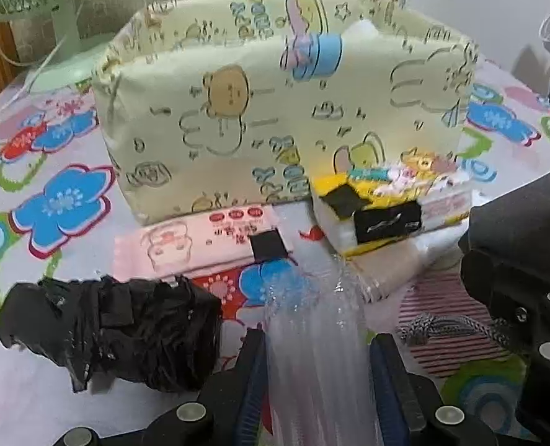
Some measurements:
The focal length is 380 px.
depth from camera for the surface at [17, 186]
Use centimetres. 26.0 cm
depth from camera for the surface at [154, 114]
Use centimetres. 15.9 cm
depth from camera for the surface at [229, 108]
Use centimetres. 16.6 cm
